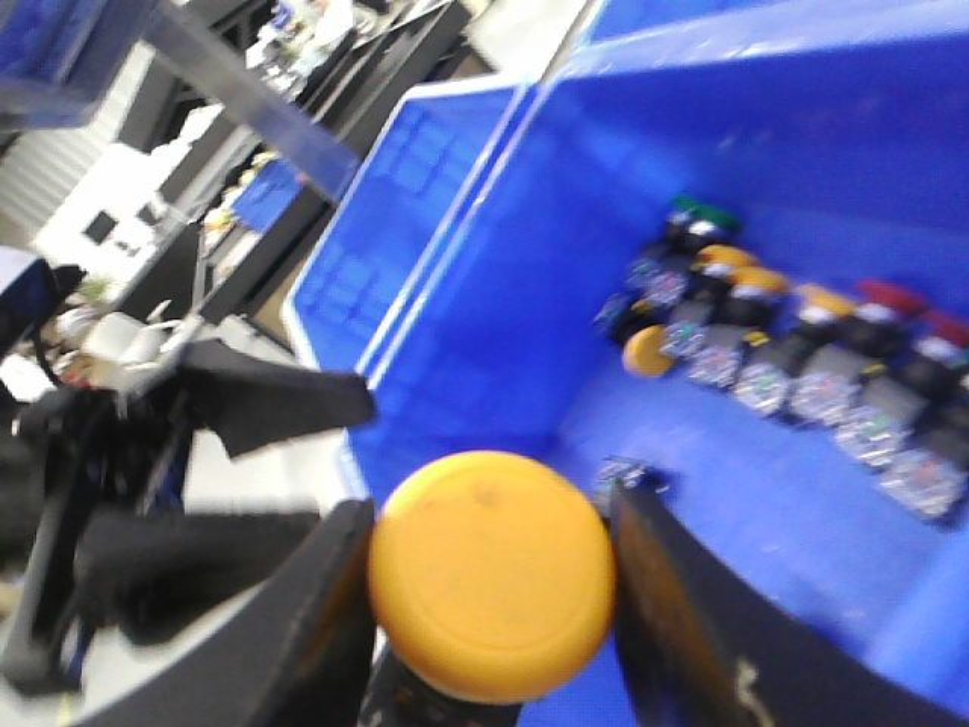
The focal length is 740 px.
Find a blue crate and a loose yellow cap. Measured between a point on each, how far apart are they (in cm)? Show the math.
Blue crate: pixel (727, 182), depth ≈ 52.1 cm
Loose yellow cap: pixel (650, 353), depth ≈ 53.3 cm
Offset in the image plane ≈ 13.0 cm
Depth offset = 53.3 - 52.1 = 1.2 cm
Total distance = √(offset in the image plane² + depth offset²) = √(13.0² + 1.2²) = 13.1 cm
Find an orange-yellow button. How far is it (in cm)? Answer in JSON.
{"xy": [492, 582], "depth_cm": 10.5}
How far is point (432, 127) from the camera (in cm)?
95.9
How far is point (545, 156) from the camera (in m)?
0.548
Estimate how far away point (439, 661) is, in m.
0.099
